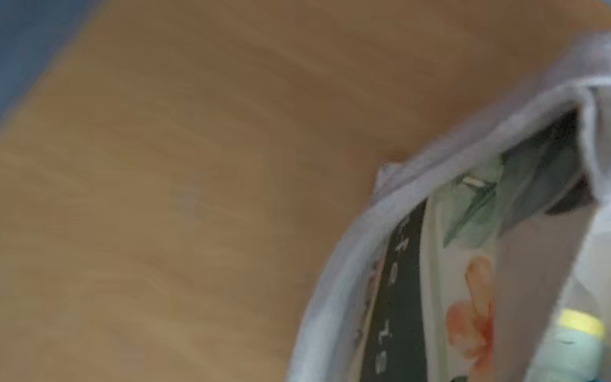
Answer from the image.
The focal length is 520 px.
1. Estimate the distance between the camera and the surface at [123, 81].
0.366 m
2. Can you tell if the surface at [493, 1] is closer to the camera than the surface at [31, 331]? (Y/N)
N
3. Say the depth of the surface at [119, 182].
0.347 m
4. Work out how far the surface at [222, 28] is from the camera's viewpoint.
0.382 m
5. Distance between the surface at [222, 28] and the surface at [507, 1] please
0.221 m
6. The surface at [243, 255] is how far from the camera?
0.337 m
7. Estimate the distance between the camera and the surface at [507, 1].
0.410 m
